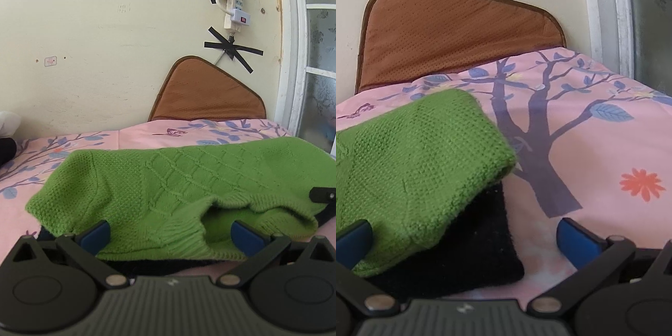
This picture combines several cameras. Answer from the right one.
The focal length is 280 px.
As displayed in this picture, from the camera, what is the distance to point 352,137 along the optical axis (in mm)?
168

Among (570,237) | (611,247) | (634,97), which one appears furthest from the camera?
(634,97)

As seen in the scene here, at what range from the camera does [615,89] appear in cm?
29.3

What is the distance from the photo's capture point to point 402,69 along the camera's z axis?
0.427 metres

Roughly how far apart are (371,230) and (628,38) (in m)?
0.496

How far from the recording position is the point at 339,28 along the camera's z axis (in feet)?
1.249

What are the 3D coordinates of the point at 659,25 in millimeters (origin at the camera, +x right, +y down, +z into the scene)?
(260, -226, 363)

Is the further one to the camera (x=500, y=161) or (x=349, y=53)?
(x=349, y=53)

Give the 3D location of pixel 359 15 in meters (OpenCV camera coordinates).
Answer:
(-0.239, -0.262, 0.382)

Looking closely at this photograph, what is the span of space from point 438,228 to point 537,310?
0.223 ft

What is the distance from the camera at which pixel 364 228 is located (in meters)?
0.110

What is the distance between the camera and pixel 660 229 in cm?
14.1

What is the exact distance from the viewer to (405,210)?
0.125 m

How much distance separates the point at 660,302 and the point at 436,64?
457mm

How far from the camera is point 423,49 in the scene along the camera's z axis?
1.386 feet

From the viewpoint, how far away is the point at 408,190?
132mm

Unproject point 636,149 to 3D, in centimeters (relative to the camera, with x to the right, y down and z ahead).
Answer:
(10.0, -1.3, 19.7)

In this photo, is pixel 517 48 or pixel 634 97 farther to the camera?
pixel 517 48

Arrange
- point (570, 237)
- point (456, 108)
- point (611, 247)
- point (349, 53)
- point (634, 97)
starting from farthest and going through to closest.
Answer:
point (349, 53)
point (634, 97)
point (456, 108)
point (570, 237)
point (611, 247)

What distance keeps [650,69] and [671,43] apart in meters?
0.074

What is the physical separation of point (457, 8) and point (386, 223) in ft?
1.359

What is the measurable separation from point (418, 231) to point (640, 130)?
0.193 m
